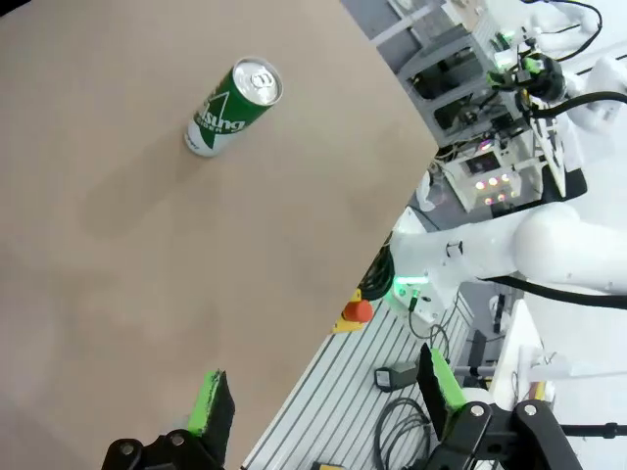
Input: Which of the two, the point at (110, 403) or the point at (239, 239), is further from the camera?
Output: point at (239, 239)
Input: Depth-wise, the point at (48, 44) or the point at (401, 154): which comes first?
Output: point at (48, 44)
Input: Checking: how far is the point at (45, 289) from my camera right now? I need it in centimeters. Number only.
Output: 27.1
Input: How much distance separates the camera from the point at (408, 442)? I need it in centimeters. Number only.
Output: 68.4
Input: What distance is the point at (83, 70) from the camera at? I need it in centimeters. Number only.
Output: 32.5
